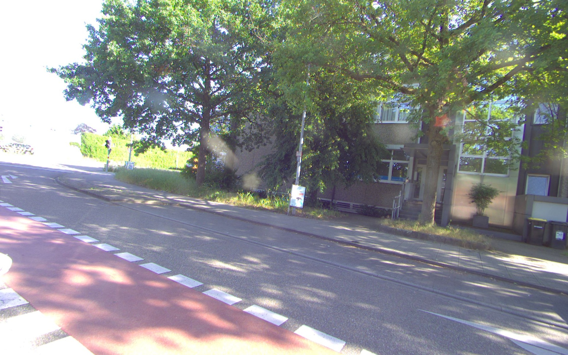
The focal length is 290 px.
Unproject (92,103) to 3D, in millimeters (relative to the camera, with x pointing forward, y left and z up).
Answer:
(14325, 9452, 3865)

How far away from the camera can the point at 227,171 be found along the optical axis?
19.1 m

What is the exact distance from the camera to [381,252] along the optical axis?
7.71 m

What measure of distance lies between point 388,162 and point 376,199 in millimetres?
2463

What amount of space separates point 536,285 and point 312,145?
9.63 metres

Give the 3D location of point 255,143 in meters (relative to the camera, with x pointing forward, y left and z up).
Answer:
(22.31, 2.25, 3.05)

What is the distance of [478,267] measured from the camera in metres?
6.99

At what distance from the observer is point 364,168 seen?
15039 millimetres

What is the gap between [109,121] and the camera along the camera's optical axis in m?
17.4

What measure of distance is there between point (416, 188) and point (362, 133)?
6.60 m

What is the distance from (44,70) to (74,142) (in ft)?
184

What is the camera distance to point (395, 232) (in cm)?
1007

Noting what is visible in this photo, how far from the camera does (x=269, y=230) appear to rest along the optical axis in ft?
29.7

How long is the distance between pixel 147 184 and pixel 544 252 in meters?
18.4

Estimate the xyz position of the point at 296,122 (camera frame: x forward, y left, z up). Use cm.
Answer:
(1354, -54, 281)

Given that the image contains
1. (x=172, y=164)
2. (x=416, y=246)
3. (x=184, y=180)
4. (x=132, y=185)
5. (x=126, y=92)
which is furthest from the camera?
(x=172, y=164)

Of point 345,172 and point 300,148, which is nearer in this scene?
point 300,148

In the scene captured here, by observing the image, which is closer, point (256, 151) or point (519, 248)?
point (519, 248)

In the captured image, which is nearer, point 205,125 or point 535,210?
point 535,210

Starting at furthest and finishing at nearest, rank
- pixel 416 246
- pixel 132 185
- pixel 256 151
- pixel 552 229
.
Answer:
pixel 256 151
pixel 132 185
pixel 552 229
pixel 416 246

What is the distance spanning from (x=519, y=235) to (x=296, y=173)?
32.8 ft

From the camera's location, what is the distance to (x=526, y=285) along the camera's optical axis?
6.20 metres

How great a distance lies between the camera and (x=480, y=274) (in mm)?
6593
